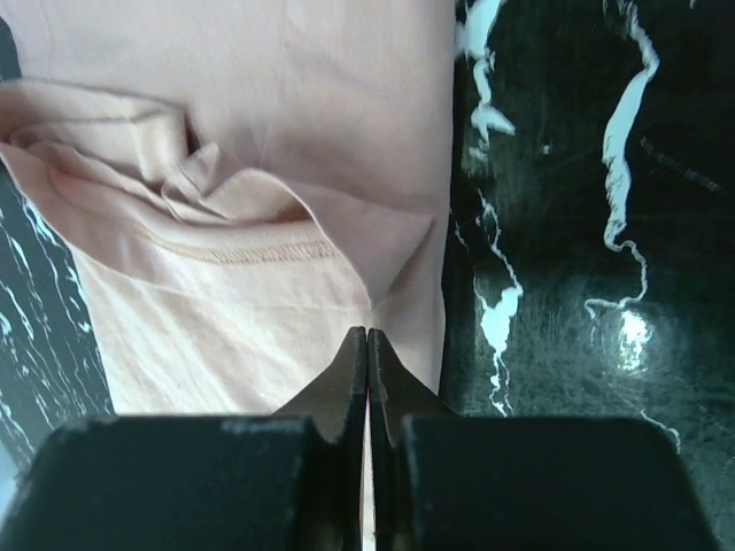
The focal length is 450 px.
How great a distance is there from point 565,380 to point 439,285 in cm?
5.7

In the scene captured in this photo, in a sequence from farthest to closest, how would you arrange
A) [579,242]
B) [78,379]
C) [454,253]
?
[78,379]
[454,253]
[579,242]

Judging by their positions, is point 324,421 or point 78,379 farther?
point 78,379

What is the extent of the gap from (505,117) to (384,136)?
3.8cm

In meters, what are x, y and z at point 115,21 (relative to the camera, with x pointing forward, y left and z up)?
(0.182, 0.105, 0.106)

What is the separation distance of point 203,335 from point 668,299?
189mm

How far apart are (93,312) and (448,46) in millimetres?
258

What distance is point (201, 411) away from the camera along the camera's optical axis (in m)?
0.252

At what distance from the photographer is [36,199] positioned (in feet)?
0.647

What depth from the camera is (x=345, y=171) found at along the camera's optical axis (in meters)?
0.153

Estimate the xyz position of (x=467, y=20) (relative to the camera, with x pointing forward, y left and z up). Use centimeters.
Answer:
(12.9, -2.8, 7.6)

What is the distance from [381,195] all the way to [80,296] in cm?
28.0

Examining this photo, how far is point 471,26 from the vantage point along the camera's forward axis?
13.0cm

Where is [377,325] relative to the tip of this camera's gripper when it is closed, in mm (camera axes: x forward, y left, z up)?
(9, -4, 4)

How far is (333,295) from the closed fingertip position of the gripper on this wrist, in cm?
1.9

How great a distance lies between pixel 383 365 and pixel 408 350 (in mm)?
56

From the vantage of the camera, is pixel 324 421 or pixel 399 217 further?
pixel 399 217

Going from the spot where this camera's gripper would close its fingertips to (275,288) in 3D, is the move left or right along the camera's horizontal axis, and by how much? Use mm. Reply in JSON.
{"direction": "left", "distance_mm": 33}

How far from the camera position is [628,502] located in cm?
3.0

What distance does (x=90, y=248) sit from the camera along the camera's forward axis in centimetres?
19.7

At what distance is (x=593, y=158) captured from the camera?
0.422 ft

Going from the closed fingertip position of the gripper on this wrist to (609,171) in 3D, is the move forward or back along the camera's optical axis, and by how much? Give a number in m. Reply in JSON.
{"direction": "back", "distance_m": 0.021}

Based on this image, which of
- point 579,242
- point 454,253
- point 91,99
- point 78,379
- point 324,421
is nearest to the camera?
point 324,421

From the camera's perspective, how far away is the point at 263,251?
0.155m

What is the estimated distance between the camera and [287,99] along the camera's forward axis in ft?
0.499

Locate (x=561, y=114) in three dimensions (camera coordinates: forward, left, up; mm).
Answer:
(128, -54, 48)

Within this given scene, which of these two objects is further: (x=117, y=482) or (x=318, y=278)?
(x=318, y=278)
